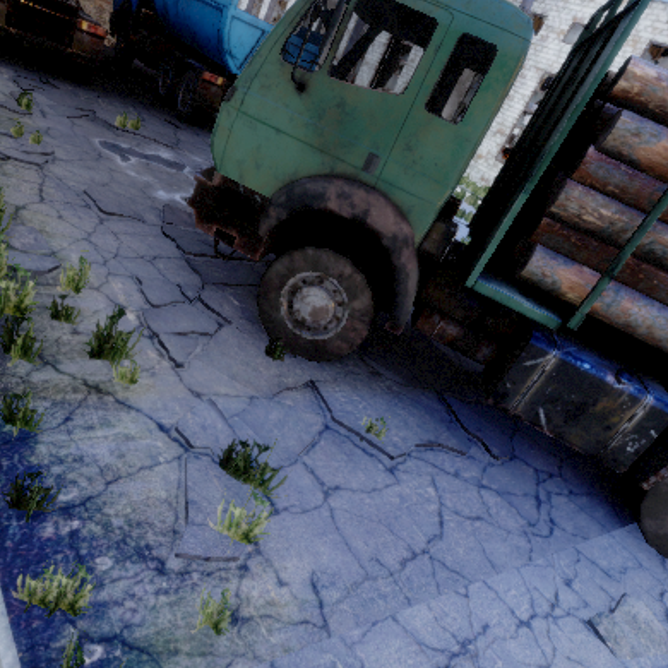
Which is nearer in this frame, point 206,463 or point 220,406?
point 206,463

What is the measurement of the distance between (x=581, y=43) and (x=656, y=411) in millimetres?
4103

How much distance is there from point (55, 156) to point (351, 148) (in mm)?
5413

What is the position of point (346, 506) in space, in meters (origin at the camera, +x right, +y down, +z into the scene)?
(0.07, 1.34, 4.30)

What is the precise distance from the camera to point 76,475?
3.34 m

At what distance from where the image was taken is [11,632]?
2298 mm

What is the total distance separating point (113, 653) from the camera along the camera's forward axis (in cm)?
258

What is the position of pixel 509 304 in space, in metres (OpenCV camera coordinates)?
(1.51, -0.26, 5.05)

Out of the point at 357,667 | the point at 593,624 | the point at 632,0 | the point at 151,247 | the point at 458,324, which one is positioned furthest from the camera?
the point at 151,247

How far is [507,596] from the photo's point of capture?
14.0ft

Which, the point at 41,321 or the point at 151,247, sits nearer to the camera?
the point at 41,321

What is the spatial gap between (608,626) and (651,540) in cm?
174

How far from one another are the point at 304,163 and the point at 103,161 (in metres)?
5.19

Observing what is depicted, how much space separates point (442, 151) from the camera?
16.2 feet

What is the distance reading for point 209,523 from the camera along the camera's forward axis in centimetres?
341

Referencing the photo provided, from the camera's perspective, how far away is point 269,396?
5.09 meters

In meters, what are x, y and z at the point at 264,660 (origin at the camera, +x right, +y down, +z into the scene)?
(-0.39, 1.76, 2.93)

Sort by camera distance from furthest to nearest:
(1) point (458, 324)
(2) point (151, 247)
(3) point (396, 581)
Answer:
(2) point (151, 247)
(1) point (458, 324)
(3) point (396, 581)

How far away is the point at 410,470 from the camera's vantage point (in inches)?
202

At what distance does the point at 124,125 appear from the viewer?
35.2ft

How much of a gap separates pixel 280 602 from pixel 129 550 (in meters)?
0.95

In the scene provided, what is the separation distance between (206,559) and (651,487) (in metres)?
4.52
